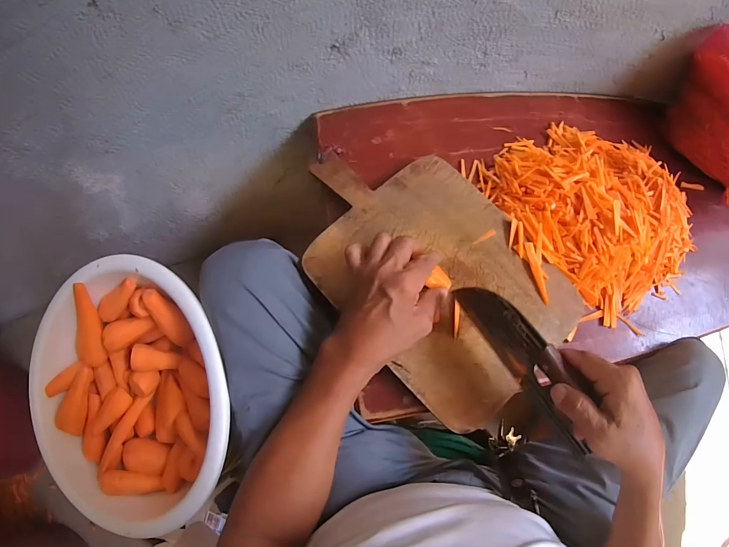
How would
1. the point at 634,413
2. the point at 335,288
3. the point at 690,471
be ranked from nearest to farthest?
the point at 634,413 → the point at 335,288 → the point at 690,471

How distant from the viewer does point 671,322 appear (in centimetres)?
44.7

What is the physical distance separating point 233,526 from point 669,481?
0.518 m

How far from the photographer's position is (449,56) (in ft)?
1.607

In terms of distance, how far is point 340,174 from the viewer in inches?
19.87

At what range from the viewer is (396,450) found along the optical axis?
1.373ft

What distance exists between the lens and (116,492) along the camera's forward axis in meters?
0.407

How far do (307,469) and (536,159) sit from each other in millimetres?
481

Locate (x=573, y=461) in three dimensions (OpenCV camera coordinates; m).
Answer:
(0.257, 0.229, 0.394)

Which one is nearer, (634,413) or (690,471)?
(634,413)

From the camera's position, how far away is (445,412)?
410mm

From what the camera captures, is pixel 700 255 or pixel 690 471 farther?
pixel 690 471

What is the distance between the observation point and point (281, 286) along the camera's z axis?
0.432 meters

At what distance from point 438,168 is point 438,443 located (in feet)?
1.305

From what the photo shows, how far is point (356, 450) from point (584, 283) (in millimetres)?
348

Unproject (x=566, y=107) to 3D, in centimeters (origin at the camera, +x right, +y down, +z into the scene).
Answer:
(32.3, -28.7, 54.6)

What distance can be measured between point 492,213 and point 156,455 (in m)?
0.582

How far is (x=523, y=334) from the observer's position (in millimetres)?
344

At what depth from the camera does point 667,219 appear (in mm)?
422

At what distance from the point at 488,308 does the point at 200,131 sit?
49.4cm

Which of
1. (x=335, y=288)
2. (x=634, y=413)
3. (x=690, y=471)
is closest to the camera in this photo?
(x=634, y=413)

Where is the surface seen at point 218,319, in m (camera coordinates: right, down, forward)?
(-0.163, 0.047, 0.412)
